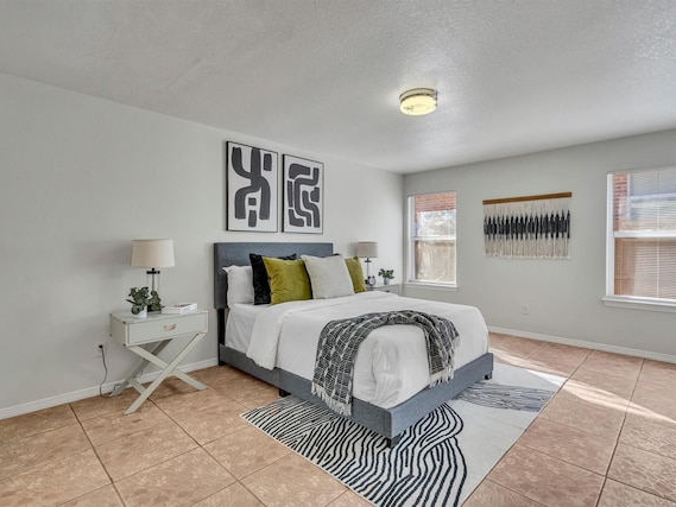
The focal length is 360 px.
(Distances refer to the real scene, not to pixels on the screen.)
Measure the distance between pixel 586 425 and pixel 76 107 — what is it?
173 inches

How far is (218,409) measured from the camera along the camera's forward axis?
8.94ft

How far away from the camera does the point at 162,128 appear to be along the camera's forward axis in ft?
10.9

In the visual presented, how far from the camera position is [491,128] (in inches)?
142

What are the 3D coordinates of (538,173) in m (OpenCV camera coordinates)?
(2.55, -1.01, 4.51)

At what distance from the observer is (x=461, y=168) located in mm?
5249

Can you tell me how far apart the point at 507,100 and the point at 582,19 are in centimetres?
105

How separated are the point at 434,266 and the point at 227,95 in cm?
399

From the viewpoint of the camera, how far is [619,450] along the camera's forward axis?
2.09 meters

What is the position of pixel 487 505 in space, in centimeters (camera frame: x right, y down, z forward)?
(70, 118, 167)

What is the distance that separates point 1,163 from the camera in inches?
102

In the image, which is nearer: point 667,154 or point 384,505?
point 384,505

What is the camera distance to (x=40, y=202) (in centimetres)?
273

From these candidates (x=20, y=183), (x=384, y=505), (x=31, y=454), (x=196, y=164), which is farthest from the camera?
(x=196, y=164)

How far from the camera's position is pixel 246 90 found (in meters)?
2.79

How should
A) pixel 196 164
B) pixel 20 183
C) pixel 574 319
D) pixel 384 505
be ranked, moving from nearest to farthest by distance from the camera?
pixel 384 505 < pixel 20 183 < pixel 196 164 < pixel 574 319

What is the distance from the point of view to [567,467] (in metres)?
1.94

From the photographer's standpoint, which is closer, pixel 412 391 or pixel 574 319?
pixel 412 391

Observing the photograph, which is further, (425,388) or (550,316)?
(550,316)

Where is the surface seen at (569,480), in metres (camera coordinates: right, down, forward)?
(1.20, 1.18, 1.84)

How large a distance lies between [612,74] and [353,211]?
3.23 m

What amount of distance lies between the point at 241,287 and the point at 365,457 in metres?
2.10

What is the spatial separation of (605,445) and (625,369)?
1.75 meters
